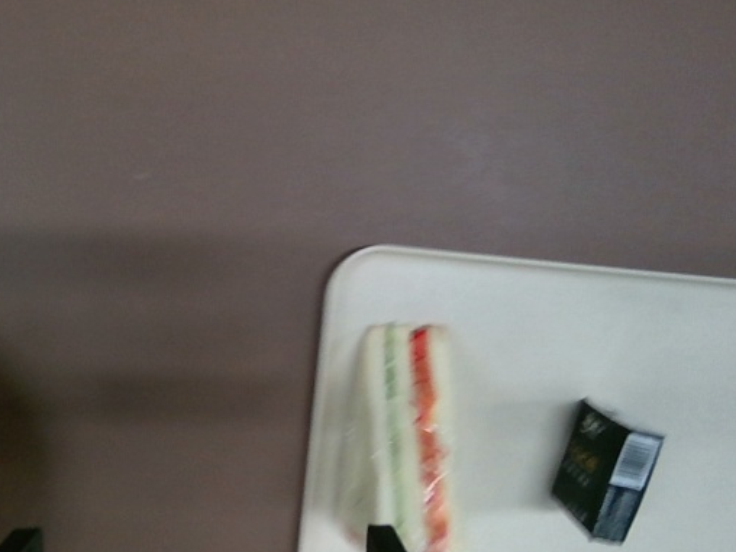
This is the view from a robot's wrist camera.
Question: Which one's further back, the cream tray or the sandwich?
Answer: the cream tray

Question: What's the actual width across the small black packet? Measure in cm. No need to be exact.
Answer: about 5 centimetres

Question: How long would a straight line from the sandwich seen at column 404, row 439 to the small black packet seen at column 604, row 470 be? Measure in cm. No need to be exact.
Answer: about 13 centimetres

